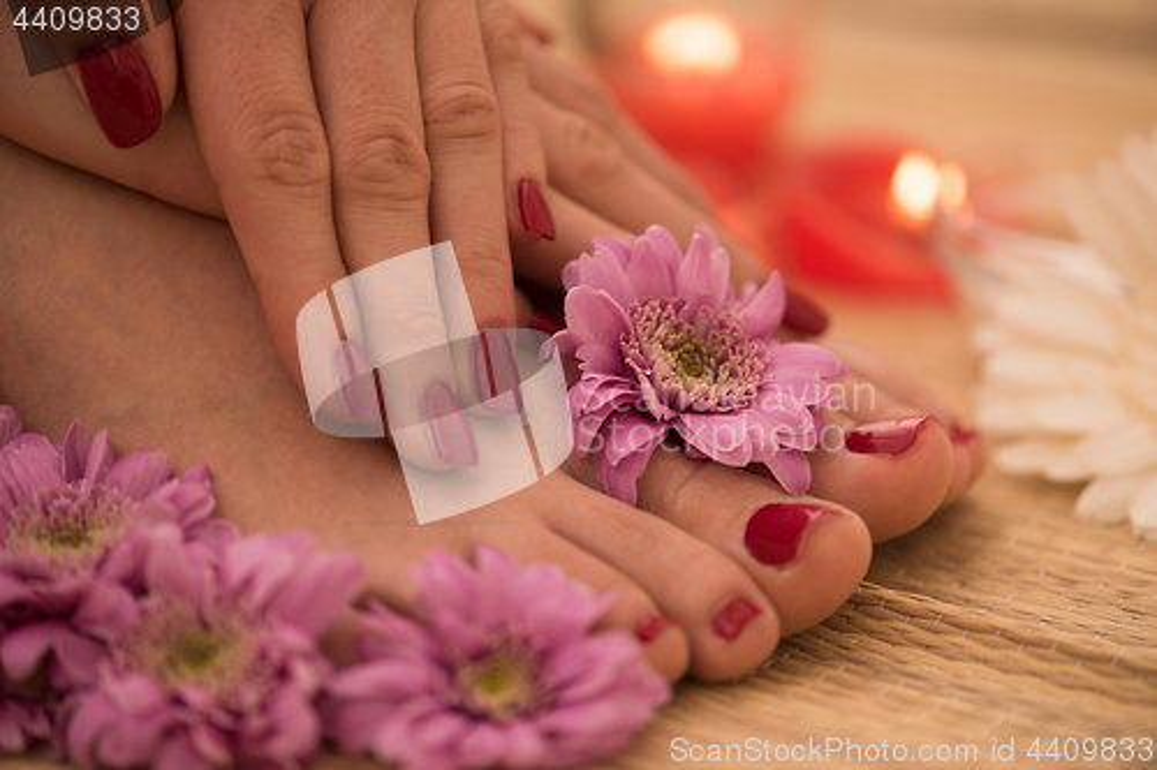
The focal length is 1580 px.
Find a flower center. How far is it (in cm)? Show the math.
Location: (197, 648)
Edges: (126, 637), (269, 671)
Apparent size = √((269 - 126)² + (671 - 637)²) = 147 px
Actual size ≈ 2.2 cm
Depth = focal length · actual size / apparent size = 1580 · 2.2 / 147 = 23.6 cm
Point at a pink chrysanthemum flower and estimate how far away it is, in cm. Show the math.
Location: (686, 364)
Edges: (563, 280), (817, 440)
Apparent size = √((817 - 563)² + (440 - 280)²) = 300 px
Actual size ≈ 5.5 cm
Depth = focal length · actual size / apparent size = 1580 · 5.5 / 300 = 29.0 cm
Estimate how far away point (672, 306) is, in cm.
29.5
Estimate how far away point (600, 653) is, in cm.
24.1
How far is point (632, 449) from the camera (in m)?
0.286
